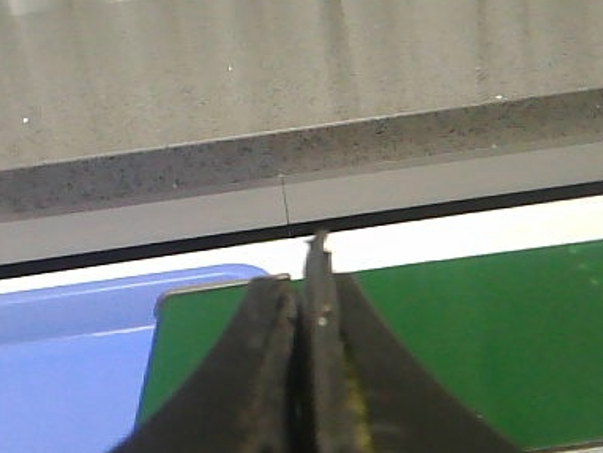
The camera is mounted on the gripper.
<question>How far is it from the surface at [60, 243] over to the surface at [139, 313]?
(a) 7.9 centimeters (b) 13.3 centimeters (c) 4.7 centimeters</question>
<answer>(b) 13.3 centimeters</answer>
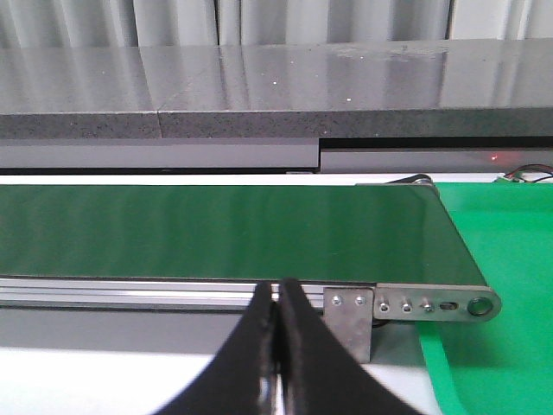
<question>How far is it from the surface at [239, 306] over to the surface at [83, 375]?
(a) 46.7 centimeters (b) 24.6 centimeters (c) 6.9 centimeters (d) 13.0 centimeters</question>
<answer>(d) 13.0 centimeters</answer>
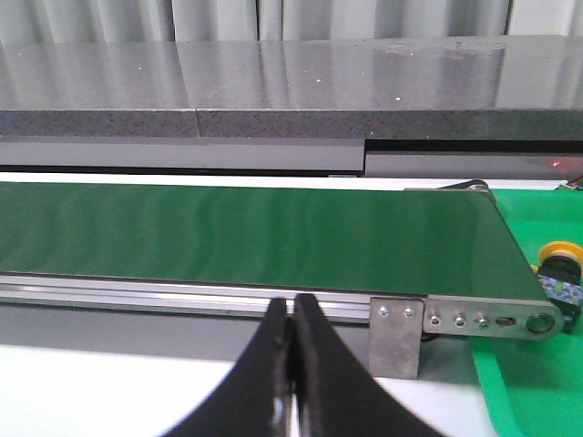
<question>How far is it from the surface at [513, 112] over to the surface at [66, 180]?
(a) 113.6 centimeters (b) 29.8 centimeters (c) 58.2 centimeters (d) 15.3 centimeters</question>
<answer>(c) 58.2 centimeters</answer>
